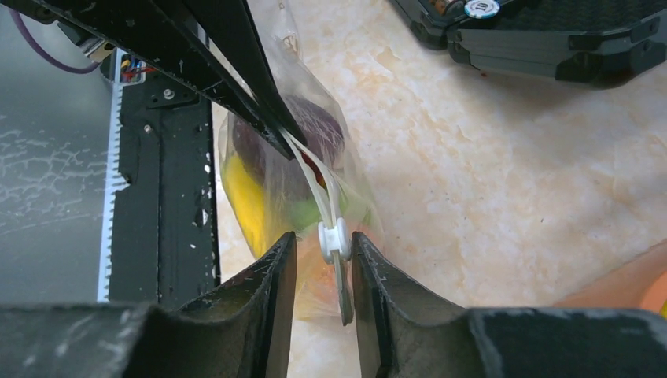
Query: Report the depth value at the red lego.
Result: I don't see a red lego.
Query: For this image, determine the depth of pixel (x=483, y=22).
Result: 40.7 centimeters.
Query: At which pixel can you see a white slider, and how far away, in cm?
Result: (x=333, y=240), 13.1 centimeters
